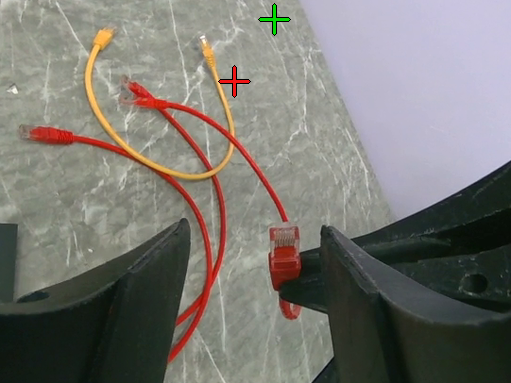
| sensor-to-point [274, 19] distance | 682mm |
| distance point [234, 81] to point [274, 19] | 220mm |
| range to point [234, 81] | 545mm |
